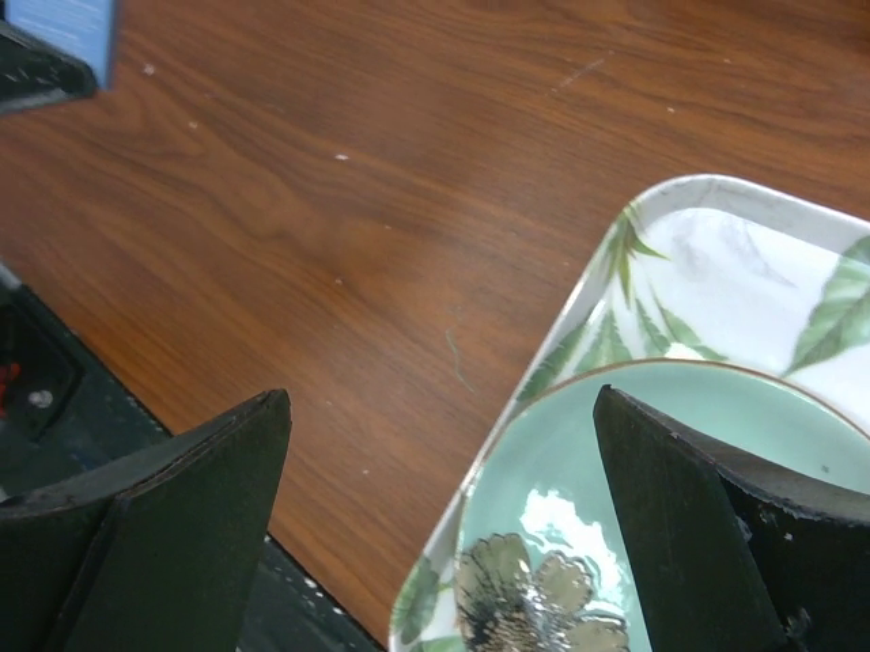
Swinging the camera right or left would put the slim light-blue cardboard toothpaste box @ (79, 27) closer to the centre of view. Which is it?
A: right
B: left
B

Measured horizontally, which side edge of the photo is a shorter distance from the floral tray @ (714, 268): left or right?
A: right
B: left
A

